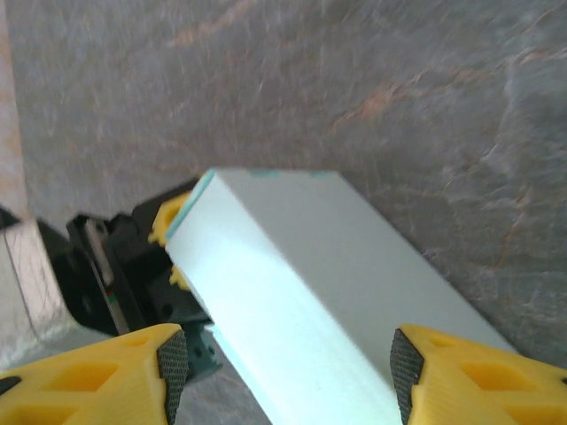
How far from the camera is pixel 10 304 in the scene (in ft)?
0.33

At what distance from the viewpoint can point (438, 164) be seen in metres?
0.17

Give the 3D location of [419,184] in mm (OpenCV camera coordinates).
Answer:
(69, -13, 179)

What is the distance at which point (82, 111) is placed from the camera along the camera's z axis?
381 millimetres

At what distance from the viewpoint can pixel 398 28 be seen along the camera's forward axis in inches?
6.77

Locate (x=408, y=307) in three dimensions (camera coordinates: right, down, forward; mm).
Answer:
(47, 38, 133)

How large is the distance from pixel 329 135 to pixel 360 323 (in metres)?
0.13

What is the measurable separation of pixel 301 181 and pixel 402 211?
63 millimetres

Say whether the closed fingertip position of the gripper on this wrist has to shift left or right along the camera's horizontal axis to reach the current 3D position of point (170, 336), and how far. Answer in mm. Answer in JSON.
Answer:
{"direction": "left", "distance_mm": 28}

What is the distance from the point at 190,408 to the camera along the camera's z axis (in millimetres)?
351

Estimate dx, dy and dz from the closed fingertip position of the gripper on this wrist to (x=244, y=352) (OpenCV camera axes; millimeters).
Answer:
(-14, 12, 20)

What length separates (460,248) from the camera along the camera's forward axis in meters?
0.17

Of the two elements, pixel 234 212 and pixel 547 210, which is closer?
pixel 234 212

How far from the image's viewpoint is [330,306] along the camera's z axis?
0.340ft

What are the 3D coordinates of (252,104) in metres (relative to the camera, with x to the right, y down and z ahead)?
(-0.023, -0.072, 0.236)

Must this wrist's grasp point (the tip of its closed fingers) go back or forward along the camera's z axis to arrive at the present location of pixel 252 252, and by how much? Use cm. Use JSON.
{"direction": "forward", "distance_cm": 2.1}

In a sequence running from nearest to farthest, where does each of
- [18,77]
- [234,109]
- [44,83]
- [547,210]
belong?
[547,210]
[234,109]
[44,83]
[18,77]

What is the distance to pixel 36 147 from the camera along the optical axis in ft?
1.57

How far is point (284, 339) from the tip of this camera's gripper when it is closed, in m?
0.01

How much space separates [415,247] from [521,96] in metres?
0.09

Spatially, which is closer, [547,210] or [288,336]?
[288,336]

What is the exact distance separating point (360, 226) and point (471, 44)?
9.6 centimetres

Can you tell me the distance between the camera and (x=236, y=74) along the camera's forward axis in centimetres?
24.0

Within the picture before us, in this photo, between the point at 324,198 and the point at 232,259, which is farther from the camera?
the point at 324,198

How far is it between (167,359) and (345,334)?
0.159ft

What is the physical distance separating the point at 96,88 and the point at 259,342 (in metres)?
0.35

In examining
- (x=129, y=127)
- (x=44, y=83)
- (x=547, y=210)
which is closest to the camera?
(x=547, y=210)
